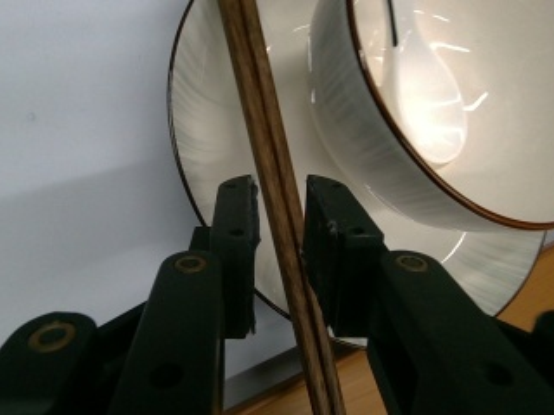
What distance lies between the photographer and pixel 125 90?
0.475ft

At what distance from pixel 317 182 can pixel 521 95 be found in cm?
10.9

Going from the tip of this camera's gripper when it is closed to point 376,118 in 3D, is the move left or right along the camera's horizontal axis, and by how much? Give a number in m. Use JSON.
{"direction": "right", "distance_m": 0.027}

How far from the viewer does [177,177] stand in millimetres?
147

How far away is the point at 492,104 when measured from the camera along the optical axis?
0.529ft

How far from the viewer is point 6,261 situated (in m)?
0.12

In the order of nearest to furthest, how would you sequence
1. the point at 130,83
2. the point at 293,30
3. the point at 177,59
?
the point at 177,59, the point at 130,83, the point at 293,30

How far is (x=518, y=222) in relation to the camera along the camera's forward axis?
10.8 centimetres

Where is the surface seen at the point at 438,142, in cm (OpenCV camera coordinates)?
(6.9, -2.8, 16.5)

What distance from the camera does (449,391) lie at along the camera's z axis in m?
0.05

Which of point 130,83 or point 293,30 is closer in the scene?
point 130,83

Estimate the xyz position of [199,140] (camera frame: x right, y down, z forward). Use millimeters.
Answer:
(-28, -24, 133)

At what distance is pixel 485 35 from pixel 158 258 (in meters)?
0.16

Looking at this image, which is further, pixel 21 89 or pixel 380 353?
pixel 21 89

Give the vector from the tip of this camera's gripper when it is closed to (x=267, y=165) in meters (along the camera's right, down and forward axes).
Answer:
(-0.001, -0.008, 0.001)

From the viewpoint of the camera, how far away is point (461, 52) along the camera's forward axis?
161mm

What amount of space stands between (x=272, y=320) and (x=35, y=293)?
0.286ft

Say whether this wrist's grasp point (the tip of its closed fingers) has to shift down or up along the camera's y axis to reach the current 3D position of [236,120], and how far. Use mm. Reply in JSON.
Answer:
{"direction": "up", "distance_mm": 31}

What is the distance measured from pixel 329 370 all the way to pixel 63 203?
4.16 inches

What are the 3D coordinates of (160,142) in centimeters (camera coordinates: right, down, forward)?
(-4.7, -2.6, 14.7)

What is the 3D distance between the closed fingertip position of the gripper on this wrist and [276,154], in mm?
12

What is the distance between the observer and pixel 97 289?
130 millimetres

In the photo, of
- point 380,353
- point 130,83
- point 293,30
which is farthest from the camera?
point 293,30

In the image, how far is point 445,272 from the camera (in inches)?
2.85

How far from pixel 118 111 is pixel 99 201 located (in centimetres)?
3.6

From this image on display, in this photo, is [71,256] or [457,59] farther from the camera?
[457,59]
